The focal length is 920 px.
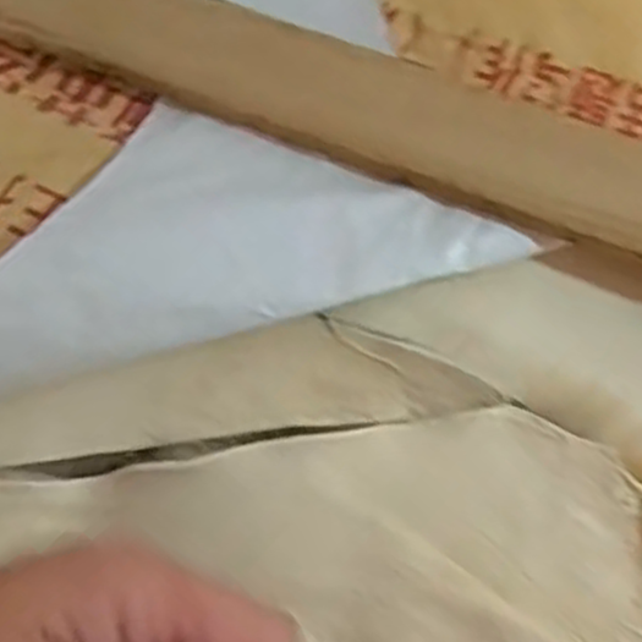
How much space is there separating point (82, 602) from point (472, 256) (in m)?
0.186

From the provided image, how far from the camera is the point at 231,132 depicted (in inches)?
14.13

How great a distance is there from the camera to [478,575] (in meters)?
0.300

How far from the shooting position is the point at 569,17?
366mm

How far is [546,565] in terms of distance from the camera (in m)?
0.298

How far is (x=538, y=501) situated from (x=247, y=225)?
14.1 cm

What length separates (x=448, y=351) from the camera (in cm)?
32.6

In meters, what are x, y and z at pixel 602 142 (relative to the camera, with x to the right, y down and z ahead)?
(0.106, -0.067, 0.330)

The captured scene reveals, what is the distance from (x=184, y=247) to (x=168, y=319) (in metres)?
0.026

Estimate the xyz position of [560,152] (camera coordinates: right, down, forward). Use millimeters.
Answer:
(89, -63, 329)

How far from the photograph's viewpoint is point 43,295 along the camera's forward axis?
1.081 ft

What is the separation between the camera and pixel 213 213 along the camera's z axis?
13.43 inches

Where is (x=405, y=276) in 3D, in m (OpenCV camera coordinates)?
(0.031, -0.016, 0.333)

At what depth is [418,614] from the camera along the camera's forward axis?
29.7 cm

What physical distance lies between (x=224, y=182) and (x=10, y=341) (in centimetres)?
9.1

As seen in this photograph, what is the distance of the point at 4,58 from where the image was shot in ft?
1.289
